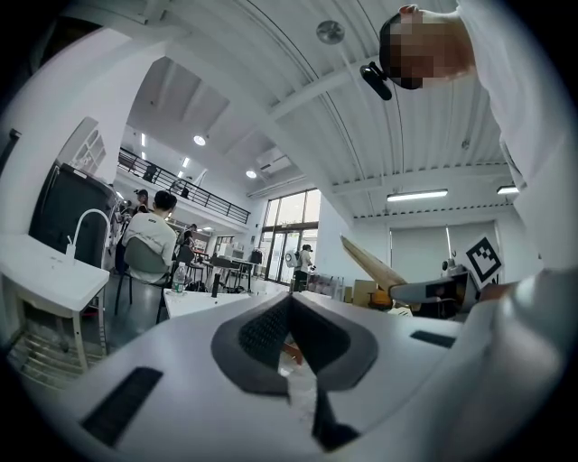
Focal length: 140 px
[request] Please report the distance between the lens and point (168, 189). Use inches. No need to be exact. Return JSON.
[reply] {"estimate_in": 187}
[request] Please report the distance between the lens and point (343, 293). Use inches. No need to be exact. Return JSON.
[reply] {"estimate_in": 144}
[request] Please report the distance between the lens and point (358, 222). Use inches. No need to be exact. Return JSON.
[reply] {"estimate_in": 165}
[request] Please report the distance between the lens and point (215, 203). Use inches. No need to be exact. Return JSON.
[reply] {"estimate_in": 257}
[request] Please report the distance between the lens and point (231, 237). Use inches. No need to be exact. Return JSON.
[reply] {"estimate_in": 304}
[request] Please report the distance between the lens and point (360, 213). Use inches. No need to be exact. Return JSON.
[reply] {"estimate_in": 153}
